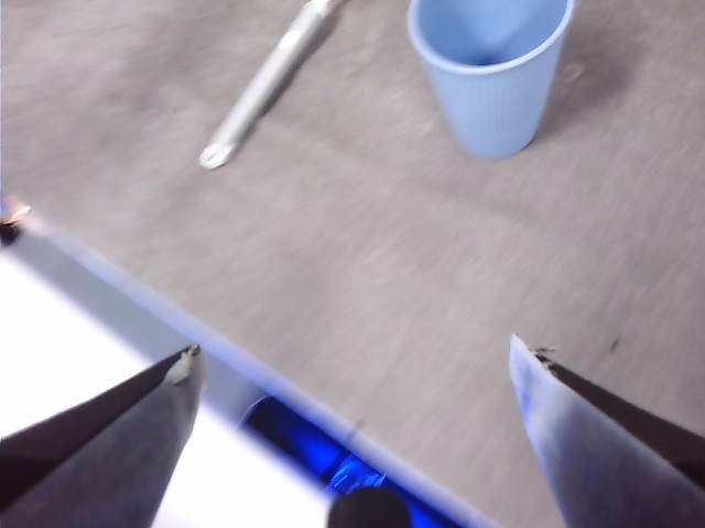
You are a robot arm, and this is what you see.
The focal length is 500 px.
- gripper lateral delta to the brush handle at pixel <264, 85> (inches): 3.1 to the left
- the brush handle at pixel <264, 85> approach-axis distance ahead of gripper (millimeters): 322
